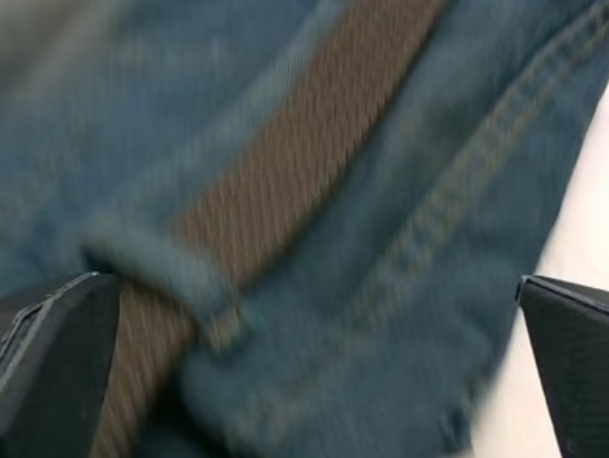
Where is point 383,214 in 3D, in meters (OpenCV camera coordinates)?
(0.018, -0.003, 0.140)

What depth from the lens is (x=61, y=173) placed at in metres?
0.158

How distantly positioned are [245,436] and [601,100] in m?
0.136

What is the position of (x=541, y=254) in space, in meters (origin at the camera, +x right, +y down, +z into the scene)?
(0.055, 0.006, 0.142)

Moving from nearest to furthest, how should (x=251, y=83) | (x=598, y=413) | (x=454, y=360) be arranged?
(x=598, y=413), (x=454, y=360), (x=251, y=83)

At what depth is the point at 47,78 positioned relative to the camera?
0.185 metres

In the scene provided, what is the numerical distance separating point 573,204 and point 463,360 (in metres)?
0.058

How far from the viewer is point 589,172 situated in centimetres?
15.9

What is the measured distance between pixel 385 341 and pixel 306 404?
2.2 cm

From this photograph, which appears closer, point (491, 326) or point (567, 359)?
point (567, 359)

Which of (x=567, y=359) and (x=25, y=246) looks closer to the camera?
(x=567, y=359)

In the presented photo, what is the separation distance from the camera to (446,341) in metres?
0.122

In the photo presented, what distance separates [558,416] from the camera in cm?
9.1

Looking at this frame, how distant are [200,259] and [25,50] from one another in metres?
0.116

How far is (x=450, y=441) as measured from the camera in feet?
0.360

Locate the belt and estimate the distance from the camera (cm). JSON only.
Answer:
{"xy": [302, 161], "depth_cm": 14.4}

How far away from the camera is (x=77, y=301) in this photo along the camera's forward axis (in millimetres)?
79

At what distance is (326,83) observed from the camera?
0.527 feet
